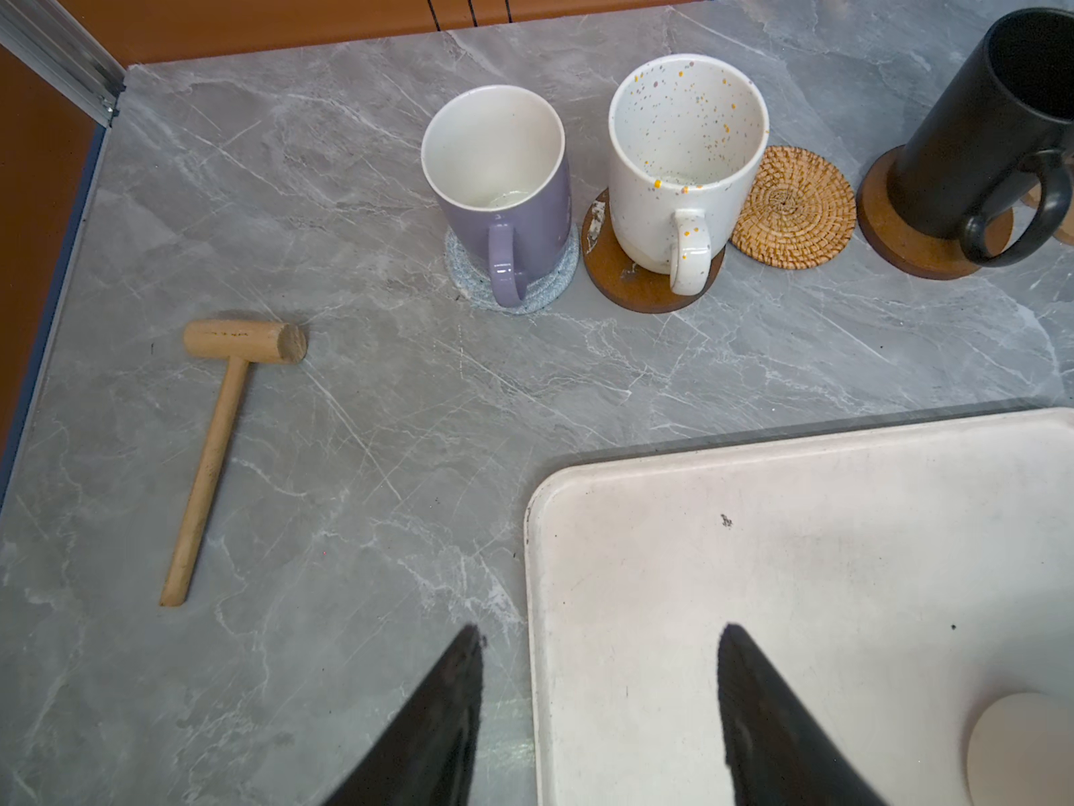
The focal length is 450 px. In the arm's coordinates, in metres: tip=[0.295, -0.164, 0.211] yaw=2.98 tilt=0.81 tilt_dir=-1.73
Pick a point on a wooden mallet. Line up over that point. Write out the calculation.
Wooden mallet: at (217, 432)
Spot straight below the gripper: (605, 595)
Offset right in the picture ≈ -0.261 m
Offset up in the picture ≈ 0.097 m
Picture right, in the arm's axes = (cos(yaw), sin(yaw)) = (cos(2.98), sin(2.98)) = (-0.987, 0.161)
Picture up, in the arm's axes = (-sin(yaw), cos(yaw)) = (-0.161, -0.987)
Move = offset right * picture right + offset up * picture up = -0.261 * (-0.987, 0.161) + 0.097 * (-0.161, -0.987) = (0.242, -0.138) m
Target = tip + move = (0.295, -0.164) + (0.242, -0.138) = (0.537, -0.302) m
Distance to move = sqrt(0.242^2 + (-0.138)^2) = 0.279 m
Lined up to begin with (within 0.02 m)? 0.279 >= 0.02, so no
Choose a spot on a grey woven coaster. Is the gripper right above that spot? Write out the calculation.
Grey woven coaster: at (552, 283)
Spot straight below the gripper: (605, 595)
Offset right in the picture ≈ -0.038 m
Offset up in the picture ≈ 0.203 m
Picture right, in the arm's axes = (cos(yaw), sin(yaw)) = (cos(2.98), sin(2.98)) = (-0.987, 0.161)
Picture up, in the arm's axes = (-sin(yaw), cos(yaw)) = (-0.161, -0.987)
Move = offset right * picture right + offset up * picture up = -0.038 * (-0.987, 0.161) + 0.203 * (-0.161, -0.987) = (0.005, -0.206) m
Target = tip + move = (0.295, -0.164) + (0.005, -0.206) = (0.300, -0.370) m
Distance to move = sqrt(0.005^2 + (-0.206)^2) = 0.206 m
Lined up (within 0.02 m)? 0.206 >= 0.02, so no
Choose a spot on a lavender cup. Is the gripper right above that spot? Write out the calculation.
Lavender cup: at (504, 182)
Spot straight below the gripper: (605, 595)
Offset right in the picture ≈ -0.075 m
Offset up in the picture ≈ 0.272 m
Picture right, in the arm's axes = (cos(yaw), sin(yaw)) = (cos(2.98), sin(2.98)) = (-0.987, 0.161)
Picture up, in the arm's axes = (-sin(yaw), cos(yaw)) = (-0.161, -0.987)
Move = offset right * picture right + offset up * picture up = -0.075 * (-0.987, 0.161) + 0.272 * (-0.161, -0.987) = (0.030, -0.281) m
Target = tip + move = (0.295, -0.164) + (0.030, -0.281) = (0.325, -0.445) m
Distance to move = sqrt(0.030^2 + (-0.281)^2) = 0.283 m
Lined up (within 0.02 m)? 0.283 >= 0.02, so no
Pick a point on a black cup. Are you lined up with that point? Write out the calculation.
Black cup: at (1005, 126)
Spot straight below the gripper: (605, 595)
Offset right in the picture ≈ 0.230 m
Offset up in the picture ≈ 0.235 m
Picture right, in the arm's axes = (cos(yaw), sin(yaw)) = (cos(2.98), sin(2.98)) = (-0.987, 0.161)
Picture up, in the arm's axes = (-sin(yaw), cos(yaw)) = (-0.161, -0.987)
Move = offset right * picture right + offset up * picture up = 0.230 * (-0.987, 0.161) + 0.235 * (-0.161, -0.987) = (-0.265, -0.195) m
Target = tip + move = (0.295, -0.164) + (-0.265, -0.195) = (0.030, -0.359) m
Distance to move = sqrt((-0.265)^2 + (-0.195)^2) = 0.329 m
Lined up (within 0.02 m)? 0.329 >= 0.02, so no
